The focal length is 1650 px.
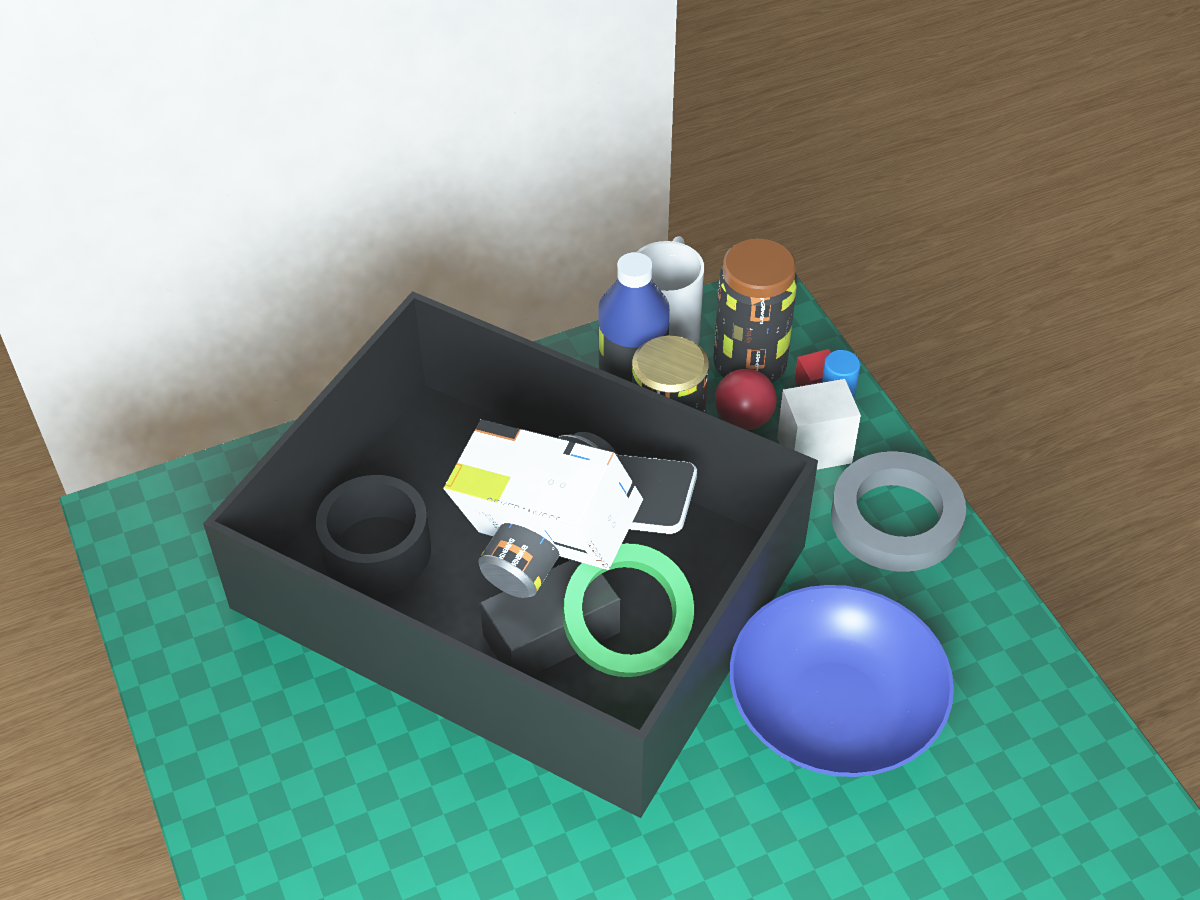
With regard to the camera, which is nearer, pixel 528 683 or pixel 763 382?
pixel 528 683

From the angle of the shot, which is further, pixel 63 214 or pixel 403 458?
pixel 63 214

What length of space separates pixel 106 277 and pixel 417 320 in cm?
39.6

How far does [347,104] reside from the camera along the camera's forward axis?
1661 mm

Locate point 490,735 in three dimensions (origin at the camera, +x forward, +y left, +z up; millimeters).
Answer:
(1315, 87, -228)

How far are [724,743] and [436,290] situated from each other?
0.78 meters

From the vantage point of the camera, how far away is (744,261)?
1481 millimetres

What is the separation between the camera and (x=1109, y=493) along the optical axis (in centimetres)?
244.1

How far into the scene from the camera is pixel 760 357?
1.53 meters

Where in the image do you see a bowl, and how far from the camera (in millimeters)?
(841, 680), 1353 millimeters

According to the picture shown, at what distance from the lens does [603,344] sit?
147.5cm

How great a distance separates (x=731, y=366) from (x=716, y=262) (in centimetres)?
123.7

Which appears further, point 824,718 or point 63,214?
point 63,214

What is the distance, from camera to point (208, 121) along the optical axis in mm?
1605

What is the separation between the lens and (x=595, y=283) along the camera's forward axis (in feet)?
6.60

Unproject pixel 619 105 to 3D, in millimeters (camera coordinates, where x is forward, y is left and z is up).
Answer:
(1818, -22, 380)

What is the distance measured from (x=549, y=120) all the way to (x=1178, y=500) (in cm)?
119.4

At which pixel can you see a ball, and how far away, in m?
(745,399), 1.489 m

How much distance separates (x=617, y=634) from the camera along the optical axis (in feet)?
4.54
